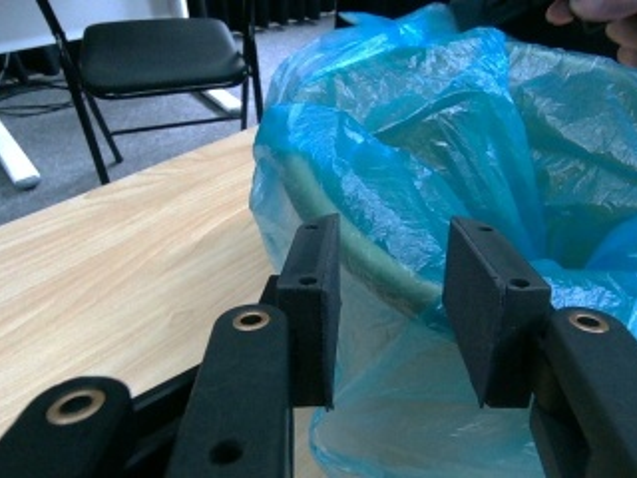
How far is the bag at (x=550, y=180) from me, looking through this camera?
22.5 cm
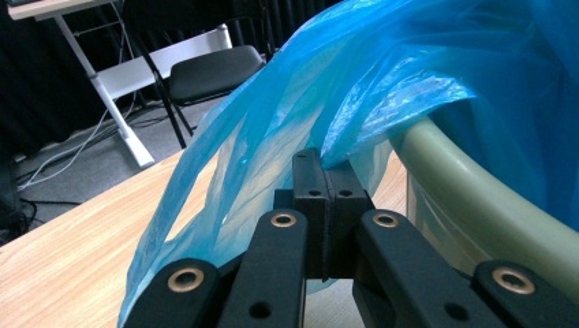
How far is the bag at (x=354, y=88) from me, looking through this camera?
11.5 cm
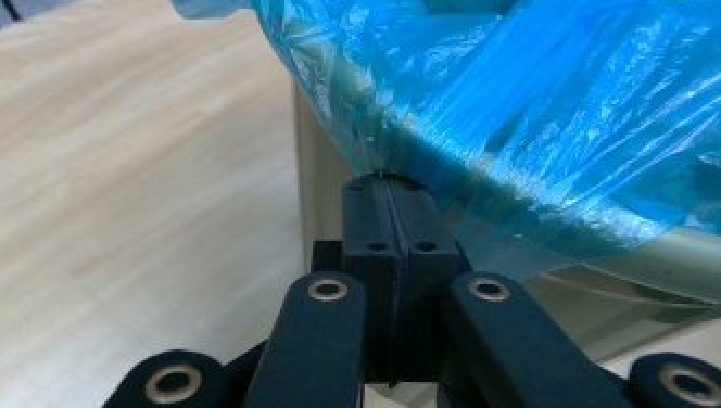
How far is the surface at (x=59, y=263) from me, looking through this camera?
26.9 cm
